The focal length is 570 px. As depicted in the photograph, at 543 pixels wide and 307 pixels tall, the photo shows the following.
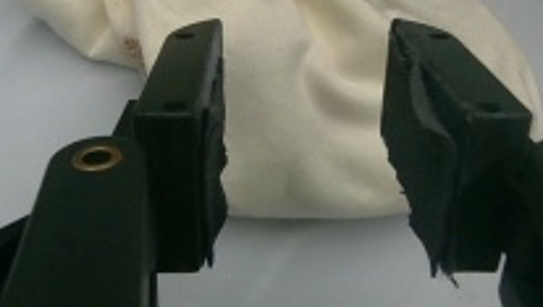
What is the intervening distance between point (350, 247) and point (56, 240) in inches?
4.04

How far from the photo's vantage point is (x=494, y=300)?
0.495 ft

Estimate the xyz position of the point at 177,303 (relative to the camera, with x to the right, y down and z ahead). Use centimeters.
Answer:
(-2.3, 3.5, 14.1)

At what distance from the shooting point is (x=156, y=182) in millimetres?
79

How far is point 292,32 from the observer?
0.443 feet

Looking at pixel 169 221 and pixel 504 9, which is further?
pixel 504 9

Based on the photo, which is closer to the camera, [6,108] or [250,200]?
[250,200]

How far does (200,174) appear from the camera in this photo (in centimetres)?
7.9

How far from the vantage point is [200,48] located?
94mm

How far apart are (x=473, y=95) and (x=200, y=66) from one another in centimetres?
4.0

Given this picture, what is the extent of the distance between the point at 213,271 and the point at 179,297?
1.0 centimetres

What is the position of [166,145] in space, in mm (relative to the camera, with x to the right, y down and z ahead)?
(-14, -1, 77)

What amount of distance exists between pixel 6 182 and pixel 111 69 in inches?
1.74

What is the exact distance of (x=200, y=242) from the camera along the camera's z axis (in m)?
0.083

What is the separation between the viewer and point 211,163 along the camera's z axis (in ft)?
0.268

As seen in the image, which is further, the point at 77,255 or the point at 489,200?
the point at 489,200

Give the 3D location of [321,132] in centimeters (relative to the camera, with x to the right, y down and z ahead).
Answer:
(1.1, -0.5, 12.9)

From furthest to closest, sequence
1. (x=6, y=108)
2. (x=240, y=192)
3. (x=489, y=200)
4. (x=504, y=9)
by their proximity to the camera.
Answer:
(x=504, y=9), (x=6, y=108), (x=240, y=192), (x=489, y=200)

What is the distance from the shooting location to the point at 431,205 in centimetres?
8.5

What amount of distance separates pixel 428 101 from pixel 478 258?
24mm

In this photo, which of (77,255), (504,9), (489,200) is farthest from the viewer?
(504,9)

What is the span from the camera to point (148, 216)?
0.219 feet

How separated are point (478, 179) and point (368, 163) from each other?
0.178ft
